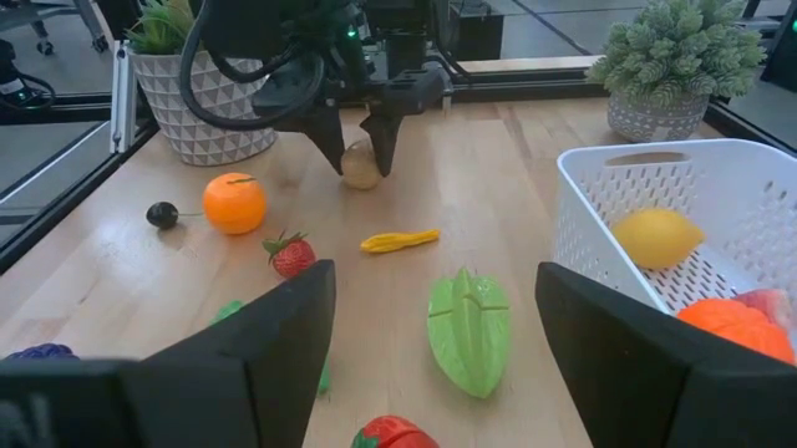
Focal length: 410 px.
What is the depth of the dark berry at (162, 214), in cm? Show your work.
Real size ≈ 2.5 cm
Endpoints: (149, 207), (175, 221)
Size in the image = √((175 − 149)² + (221 − 207)²) = 30 px
Distance = focal length × real size ÷ size in the image = 410 × 2.5 ÷ 30 = 34.2 cm
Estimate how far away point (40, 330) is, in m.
0.29
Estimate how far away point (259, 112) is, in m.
0.31
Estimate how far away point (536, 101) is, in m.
0.57
